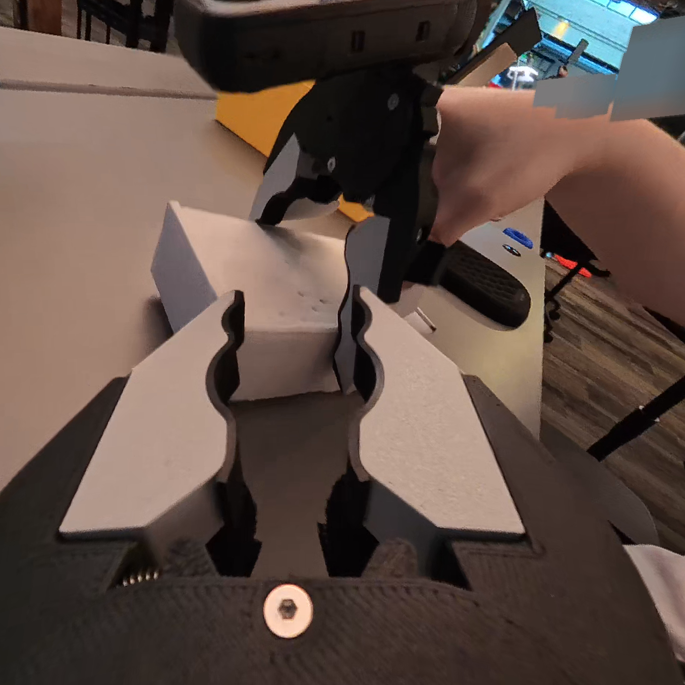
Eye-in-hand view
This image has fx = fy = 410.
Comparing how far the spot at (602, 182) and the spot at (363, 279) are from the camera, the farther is the spot at (602, 182).
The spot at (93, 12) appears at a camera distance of 187 centimetres.
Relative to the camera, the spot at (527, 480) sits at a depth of 7 centimetres.
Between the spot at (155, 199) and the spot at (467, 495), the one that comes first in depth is the spot at (467, 495).
